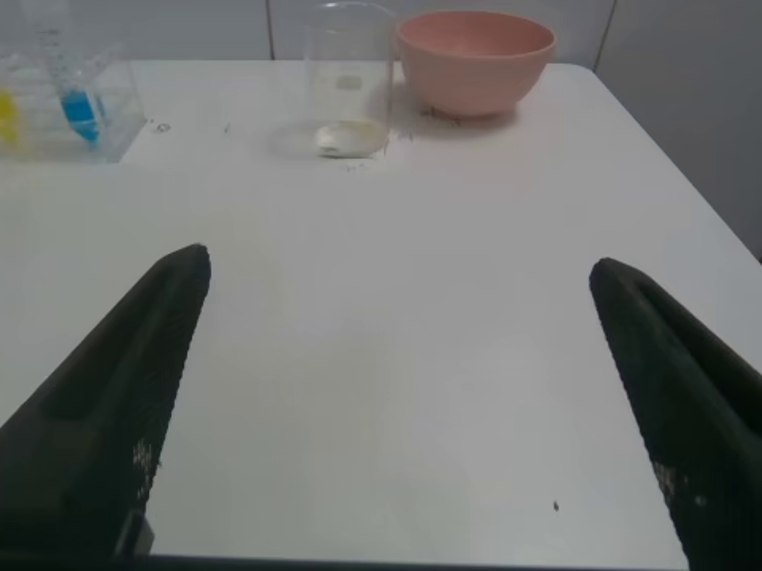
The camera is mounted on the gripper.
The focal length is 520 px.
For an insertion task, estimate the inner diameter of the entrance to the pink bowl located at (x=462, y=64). 141 millimetres
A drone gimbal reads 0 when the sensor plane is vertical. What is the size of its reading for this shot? 42 degrees
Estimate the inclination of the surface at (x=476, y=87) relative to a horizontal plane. 69 degrees
